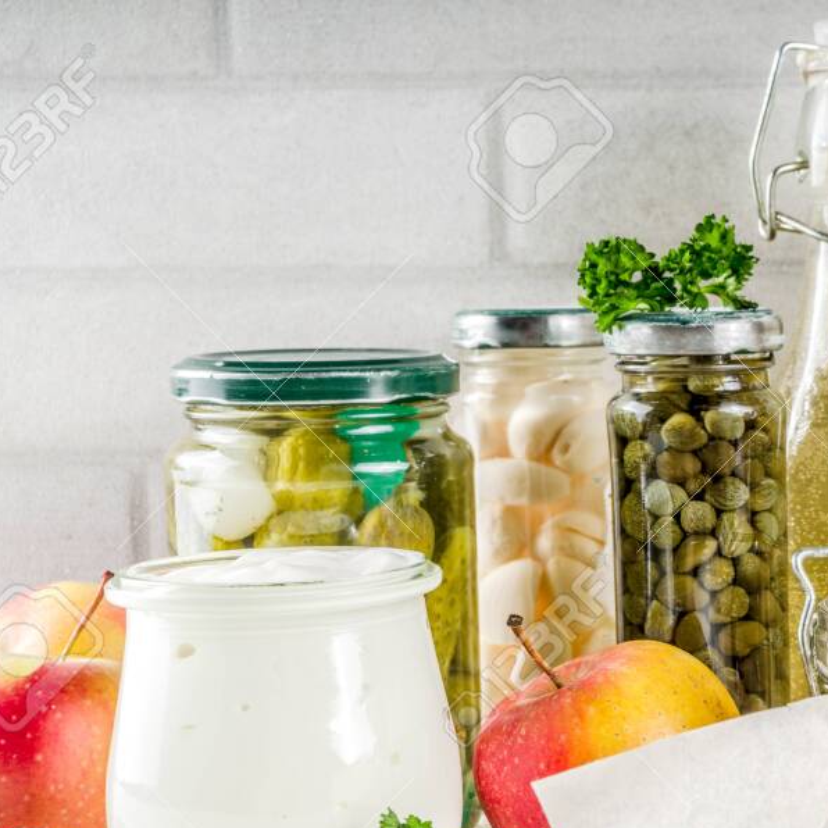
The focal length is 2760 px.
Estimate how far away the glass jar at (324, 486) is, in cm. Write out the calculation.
Edges: (452, 362), (464, 827)
Physical size ≈ 11.5 cm
Size in the image = √((464 − 452)² + (827 − 362)²) = 465 px
Depth = focal length × physical size / size in the image = 2760 × 11.5 / 465 = 68.3 cm
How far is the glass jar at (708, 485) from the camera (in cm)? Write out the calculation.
Edges: (736, 310), (743, 711)
Physical size ≈ 10.2 cm
Size in the image = √((743 − 736)² + (711 − 310)²) = 401 px
Depth = focal length × physical size / size in the image = 2760 × 10.2 / 401 = 70.2 cm
